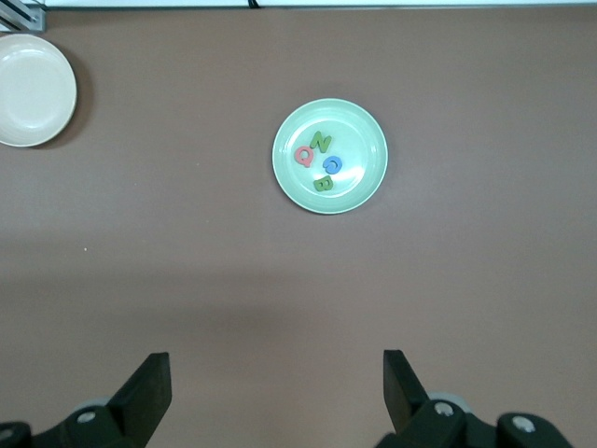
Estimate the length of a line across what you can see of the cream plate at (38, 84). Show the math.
True span ~ 19.3 cm
Edge pixels: (38, 37), (38, 144)
Span in pixels = 144 - 37 = 107 px
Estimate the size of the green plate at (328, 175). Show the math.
True span ~ 19.8 cm
Edge pixels: (272, 156), (387, 156)
Span in pixels = 387 - 272 = 115 px
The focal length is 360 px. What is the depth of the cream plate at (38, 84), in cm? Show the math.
Depth = focal length * true span / span in pixels = 360 * 19.3 / 107 = 64.9 cm
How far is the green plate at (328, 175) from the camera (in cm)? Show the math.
Depth = focal length * true span / span in pixels = 360 * 19.8 / 115 = 62.0 cm
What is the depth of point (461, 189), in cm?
63.7
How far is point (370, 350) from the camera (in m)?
0.647
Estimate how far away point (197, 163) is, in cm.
65.6
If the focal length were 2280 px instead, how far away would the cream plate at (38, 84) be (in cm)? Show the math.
Depth = focal length * true span / span in pixels = 2280 * 19.3 / 107 = 411.3 cm
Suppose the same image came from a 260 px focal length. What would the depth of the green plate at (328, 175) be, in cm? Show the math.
Depth = focal length * true span / span in pixels = 260 * 19.8 / 115 = 44.8 cm
